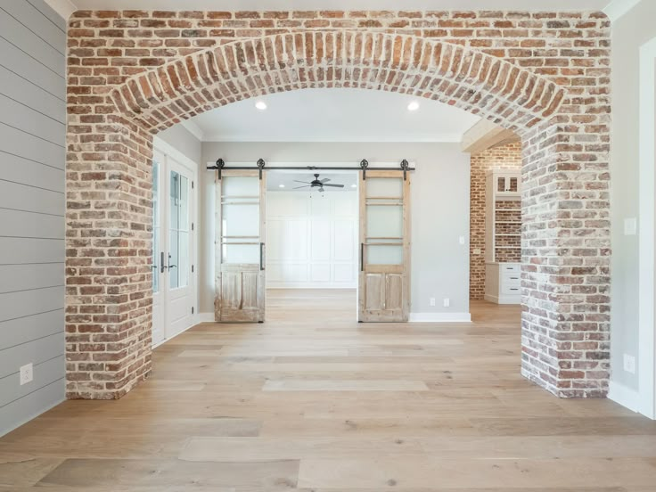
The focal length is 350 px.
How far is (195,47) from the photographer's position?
2635 millimetres

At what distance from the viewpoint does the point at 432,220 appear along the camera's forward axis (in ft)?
17.9

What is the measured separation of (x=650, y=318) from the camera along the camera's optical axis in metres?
2.29

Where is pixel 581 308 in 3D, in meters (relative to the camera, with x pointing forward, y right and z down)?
(2.62, 1.91, 0.47)

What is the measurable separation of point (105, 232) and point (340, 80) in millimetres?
2226

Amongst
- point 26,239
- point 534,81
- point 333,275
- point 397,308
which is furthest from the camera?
point 333,275

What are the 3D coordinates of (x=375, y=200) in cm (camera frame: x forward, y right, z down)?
(541, 74, -70)

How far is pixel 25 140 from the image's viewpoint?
2.23 metres

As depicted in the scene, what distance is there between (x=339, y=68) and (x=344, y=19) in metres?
0.33

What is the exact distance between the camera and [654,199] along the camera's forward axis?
89.6 inches

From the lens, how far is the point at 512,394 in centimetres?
269

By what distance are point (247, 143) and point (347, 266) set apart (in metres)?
5.20

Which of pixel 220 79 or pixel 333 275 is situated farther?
pixel 333 275

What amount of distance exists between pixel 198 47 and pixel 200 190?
2.98 metres

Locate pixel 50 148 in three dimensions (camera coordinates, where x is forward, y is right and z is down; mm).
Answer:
(2451, -1957, -688)

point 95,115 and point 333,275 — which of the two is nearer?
point 95,115

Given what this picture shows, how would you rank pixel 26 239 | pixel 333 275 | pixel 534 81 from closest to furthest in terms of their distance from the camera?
1. pixel 26 239
2. pixel 534 81
3. pixel 333 275

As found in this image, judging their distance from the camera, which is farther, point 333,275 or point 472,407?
point 333,275

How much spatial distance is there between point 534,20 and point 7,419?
453cm

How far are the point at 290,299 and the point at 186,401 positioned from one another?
5.08 m

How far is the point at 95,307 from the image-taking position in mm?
2590

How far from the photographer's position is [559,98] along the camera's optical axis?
265 centimetres

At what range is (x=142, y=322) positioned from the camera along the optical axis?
2932 millimetres
